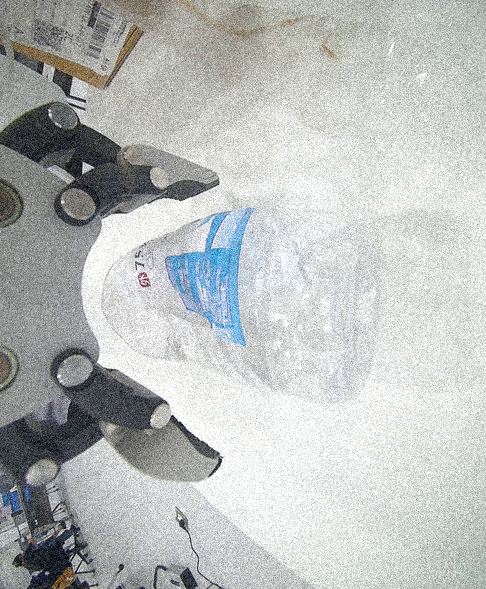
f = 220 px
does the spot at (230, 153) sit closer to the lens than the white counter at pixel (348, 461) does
No
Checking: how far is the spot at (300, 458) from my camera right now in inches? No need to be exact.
5 in
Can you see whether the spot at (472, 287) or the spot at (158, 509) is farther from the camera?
The spot at (158, 509)
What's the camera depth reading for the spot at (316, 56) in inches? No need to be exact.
4 in
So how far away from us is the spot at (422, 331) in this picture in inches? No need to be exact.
3 in
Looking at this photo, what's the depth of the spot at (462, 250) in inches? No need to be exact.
3 in
